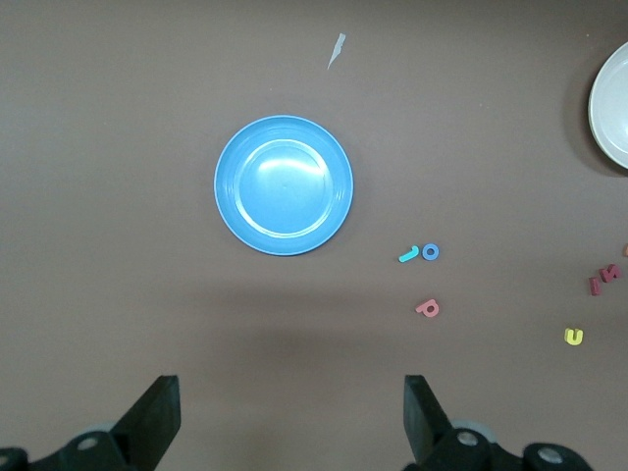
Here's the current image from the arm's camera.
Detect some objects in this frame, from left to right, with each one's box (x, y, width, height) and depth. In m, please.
1. blue plate: [214, 116, 139, 139]; 0.557 m
2. pink letter: [415, 299, 25, 18]; 0.579 m
3. pink letter: [589, 278, 12, 18]; 0.574 m
4. pink letter: [600, 264, 22, 19]; 0.570 m

